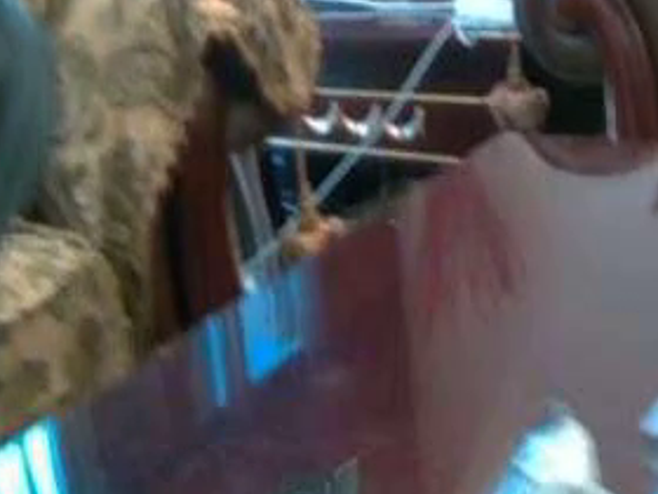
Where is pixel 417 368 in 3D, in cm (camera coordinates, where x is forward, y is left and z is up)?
(37.2, -4.3, -4.4)

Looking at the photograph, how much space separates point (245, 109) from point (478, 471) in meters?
0.722

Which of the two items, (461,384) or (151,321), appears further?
(151,321)

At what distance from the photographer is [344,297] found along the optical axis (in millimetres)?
457

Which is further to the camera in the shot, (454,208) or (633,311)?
(454,208)

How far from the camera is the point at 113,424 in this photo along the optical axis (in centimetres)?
38.1

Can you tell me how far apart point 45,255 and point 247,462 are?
58.2 cm

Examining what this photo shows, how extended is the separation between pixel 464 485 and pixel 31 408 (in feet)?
1.953

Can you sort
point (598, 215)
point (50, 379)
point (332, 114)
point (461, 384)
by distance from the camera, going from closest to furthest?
point (461, 384)
point (598, 215)
point (50, 379)
point (332, 114)

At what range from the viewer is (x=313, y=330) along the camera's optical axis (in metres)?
0.427

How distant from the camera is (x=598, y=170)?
590 mm

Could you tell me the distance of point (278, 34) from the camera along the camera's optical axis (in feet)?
3.361

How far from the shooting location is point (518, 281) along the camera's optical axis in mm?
439

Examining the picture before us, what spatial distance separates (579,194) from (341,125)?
988mm

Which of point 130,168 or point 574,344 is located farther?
point 130,168

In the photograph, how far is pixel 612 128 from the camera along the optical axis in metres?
1.077

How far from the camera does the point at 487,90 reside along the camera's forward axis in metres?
1.263

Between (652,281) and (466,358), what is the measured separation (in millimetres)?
124

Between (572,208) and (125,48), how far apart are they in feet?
1.875

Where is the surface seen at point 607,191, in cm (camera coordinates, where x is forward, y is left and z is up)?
(54.3, -20.7, 3.1)

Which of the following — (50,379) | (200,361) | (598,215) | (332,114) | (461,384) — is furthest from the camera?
(332,114)

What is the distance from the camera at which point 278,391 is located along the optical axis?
1.235 feet

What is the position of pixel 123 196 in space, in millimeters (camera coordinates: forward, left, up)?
(904, 218, 42)
